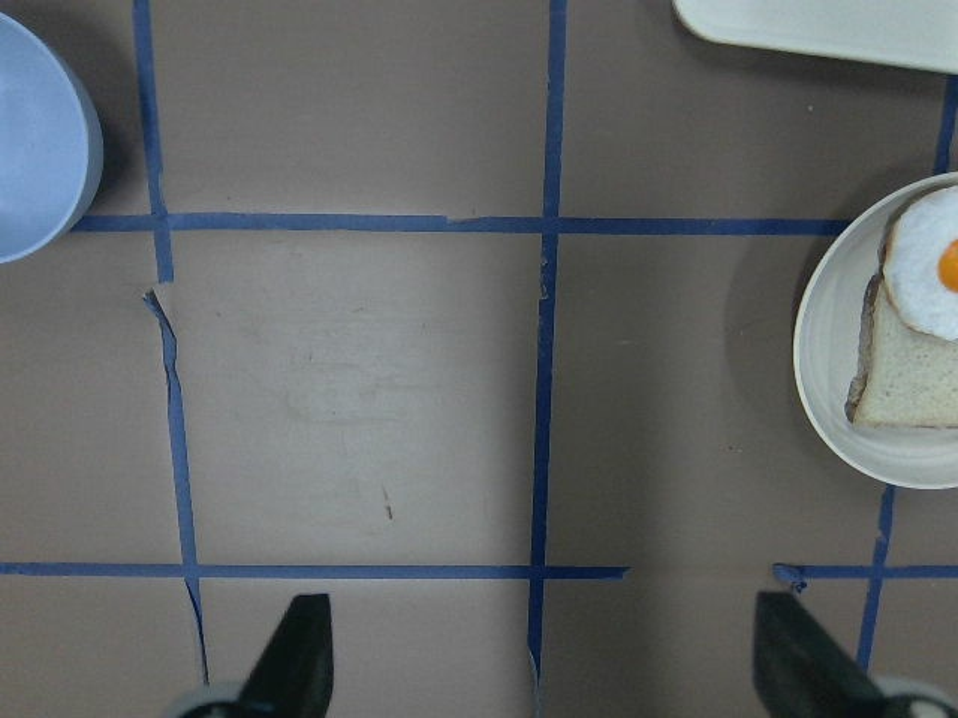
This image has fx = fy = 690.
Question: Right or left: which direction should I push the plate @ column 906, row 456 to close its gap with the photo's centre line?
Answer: left

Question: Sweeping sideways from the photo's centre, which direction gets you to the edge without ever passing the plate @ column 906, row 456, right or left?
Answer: left

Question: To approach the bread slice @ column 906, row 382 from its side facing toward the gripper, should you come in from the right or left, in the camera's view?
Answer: left

